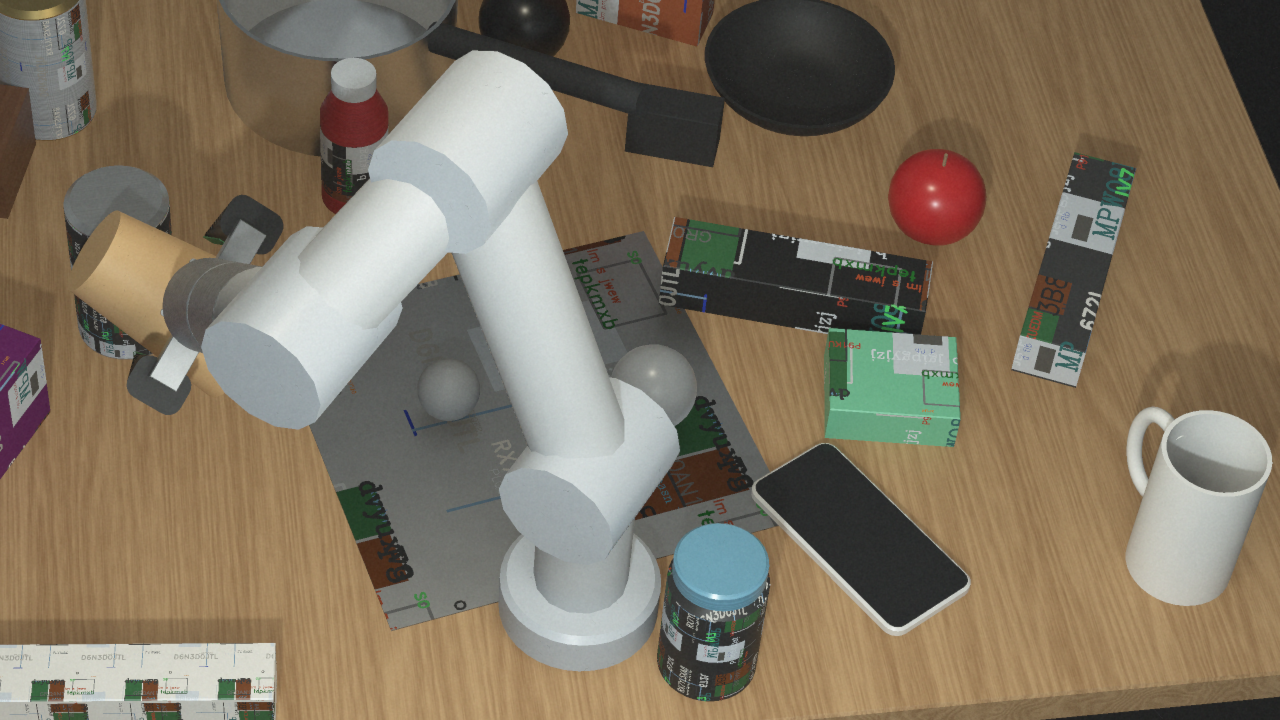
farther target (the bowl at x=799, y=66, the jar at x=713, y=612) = The bowl.
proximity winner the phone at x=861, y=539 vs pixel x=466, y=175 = Pixel x=466, y=175.
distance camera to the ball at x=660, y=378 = 5.9 ft.
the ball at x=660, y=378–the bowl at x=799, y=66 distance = 1.2 ft.
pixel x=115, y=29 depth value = 6.8 ft.
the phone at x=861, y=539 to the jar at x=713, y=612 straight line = 0.6 ft.
